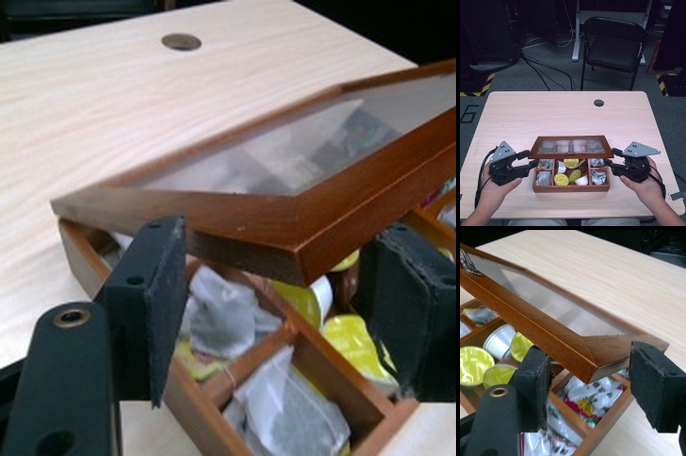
- Please tell me the depth of the spot at pixel (333, 301) as seen from the camera.
- 25.0 centimetres
- Less than 60 centimetres from the camera: is that where the spot at pixel (6, 38) is? Reply YES or NO.
- NO
- Distance of the spot at pixel (190, 36) from the lens?
- 52.6 centimetres
- what is distance of the spot at pixel (374, 293) to the camera
- 8.9 centimetres
